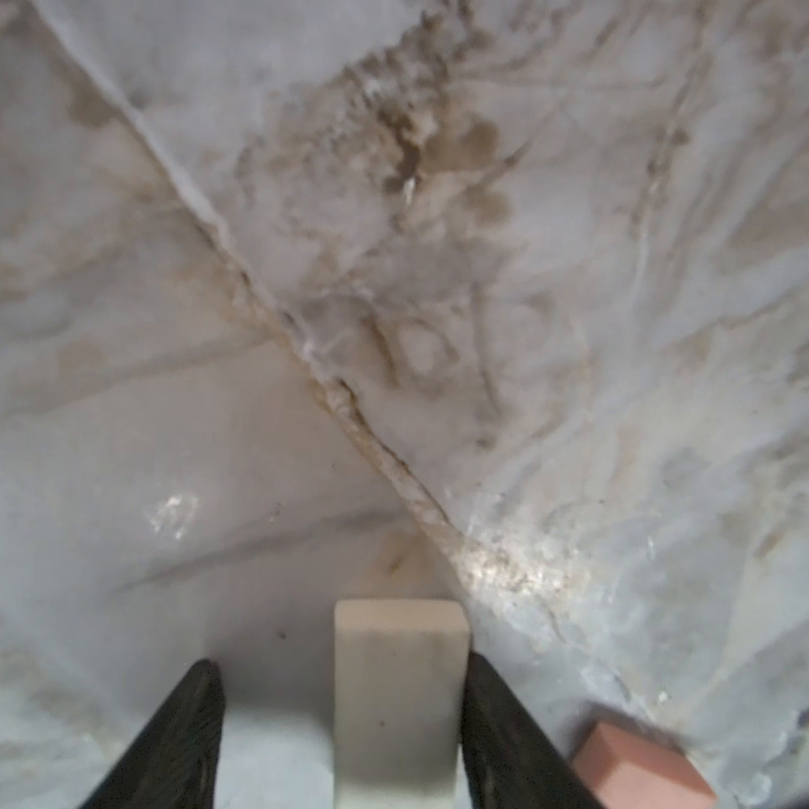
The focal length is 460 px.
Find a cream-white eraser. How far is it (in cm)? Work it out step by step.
Pixel: (400, 638)
Opposite edges: (335, 703), (461, 704)
Apparent span = √((461 − 335)² + (704 − 703)²) = 126 px
Physical span ≈ 2.4 cm
Depth = focal length × physical span ÷ apparent span = 460 × 2.4 ÷ 126 = 8.8 cm
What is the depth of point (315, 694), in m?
0.10
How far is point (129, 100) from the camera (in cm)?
7.0
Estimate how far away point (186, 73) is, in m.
0.07
